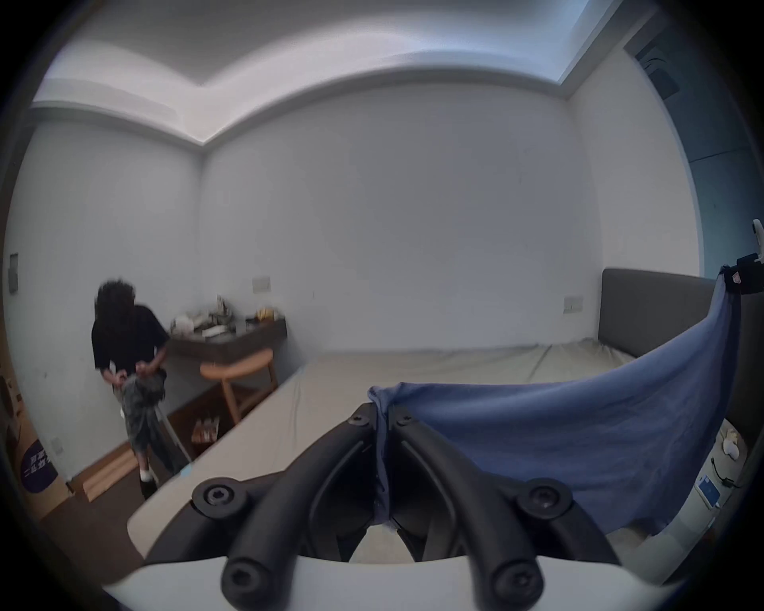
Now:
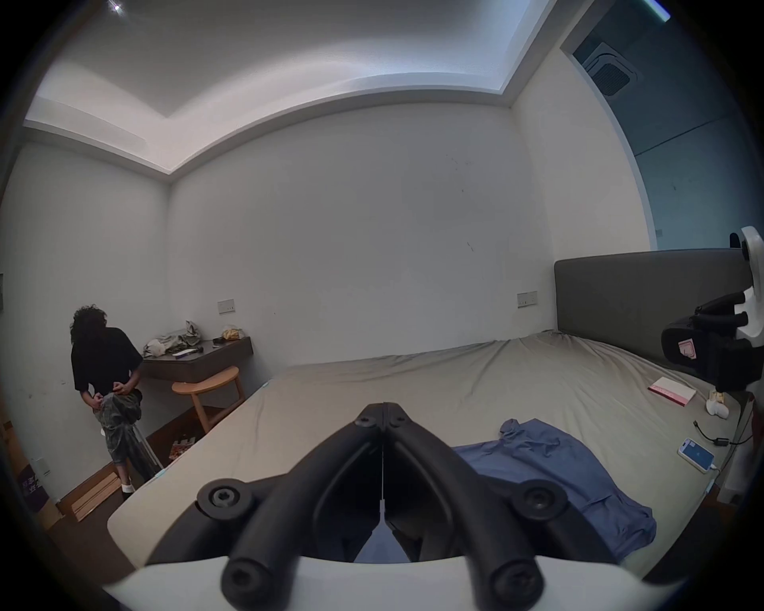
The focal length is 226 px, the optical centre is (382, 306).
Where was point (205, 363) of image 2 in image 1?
[236, 345]
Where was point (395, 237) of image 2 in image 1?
[448, 225]
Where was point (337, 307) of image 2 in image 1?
[381, 294]
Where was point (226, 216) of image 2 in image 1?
[264, 191]
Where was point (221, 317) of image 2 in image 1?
[255, 295]
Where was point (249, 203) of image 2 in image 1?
[290, 178]
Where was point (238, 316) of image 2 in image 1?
[274, 294]
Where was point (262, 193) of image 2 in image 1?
[305, 168]
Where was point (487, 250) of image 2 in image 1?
[540, 249]
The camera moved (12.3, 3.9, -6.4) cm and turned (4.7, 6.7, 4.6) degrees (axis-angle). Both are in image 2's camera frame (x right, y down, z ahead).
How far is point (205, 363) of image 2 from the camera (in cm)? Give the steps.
In image 1: (236, 345)
Lens distortion: too large to triangulate
Estimated depth ≈ 100.4 cm
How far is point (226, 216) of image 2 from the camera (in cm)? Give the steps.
In image 1: (264, 191)
Lens distortion: too large to triangulate
Estimated depth ≈ 141.0 cm
